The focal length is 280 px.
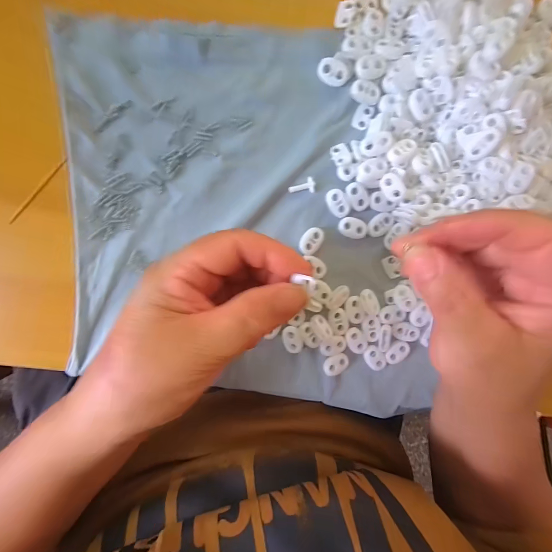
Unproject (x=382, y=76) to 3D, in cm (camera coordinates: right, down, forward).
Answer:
(7.9, -14.8, 21.2)

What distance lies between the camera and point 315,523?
0.542 feet

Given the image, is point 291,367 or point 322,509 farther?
point 291,367

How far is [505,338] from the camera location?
0.130 meters

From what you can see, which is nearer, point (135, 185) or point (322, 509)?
point (322, 509)

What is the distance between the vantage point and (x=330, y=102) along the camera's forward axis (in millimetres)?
213

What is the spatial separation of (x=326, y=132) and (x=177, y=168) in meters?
0.113

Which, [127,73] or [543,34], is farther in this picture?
[543,34]

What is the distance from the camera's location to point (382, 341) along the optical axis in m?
0.229

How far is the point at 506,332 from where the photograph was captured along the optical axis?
0.130m

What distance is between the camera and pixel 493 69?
19.8cm

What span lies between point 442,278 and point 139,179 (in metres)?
0.202

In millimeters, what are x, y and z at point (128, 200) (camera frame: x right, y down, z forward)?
(-106, -54, 204)

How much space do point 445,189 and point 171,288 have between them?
0.673 ft

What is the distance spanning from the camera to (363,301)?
0.225 metres

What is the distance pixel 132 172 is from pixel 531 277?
0.788ft

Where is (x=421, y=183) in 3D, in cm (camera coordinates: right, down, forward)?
(10.9, -6.9, 21.5)

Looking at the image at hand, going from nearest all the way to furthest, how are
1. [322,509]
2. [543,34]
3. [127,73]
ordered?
[322,509] → [127,73] → [543,34]

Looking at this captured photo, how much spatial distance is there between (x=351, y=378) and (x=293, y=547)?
0.116 metres

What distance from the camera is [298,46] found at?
0.208 m

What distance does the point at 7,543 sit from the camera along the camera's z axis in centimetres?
15.4

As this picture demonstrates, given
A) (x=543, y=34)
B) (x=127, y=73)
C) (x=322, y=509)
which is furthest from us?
(x=543, y=34)

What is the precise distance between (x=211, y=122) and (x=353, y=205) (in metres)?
0.120
